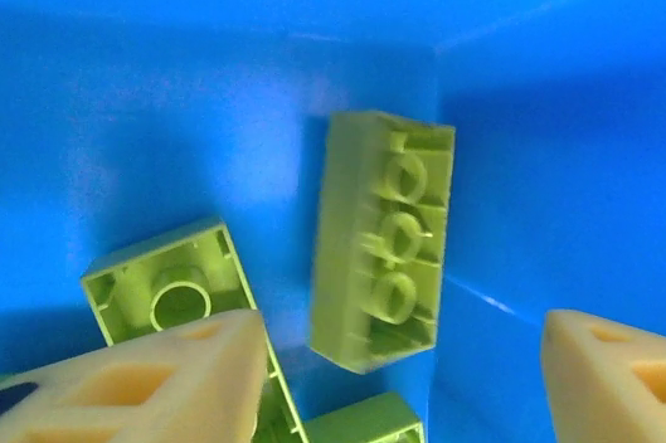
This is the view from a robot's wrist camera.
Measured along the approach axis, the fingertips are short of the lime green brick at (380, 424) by 1.0 inches.
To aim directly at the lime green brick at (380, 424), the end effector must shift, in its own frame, down.
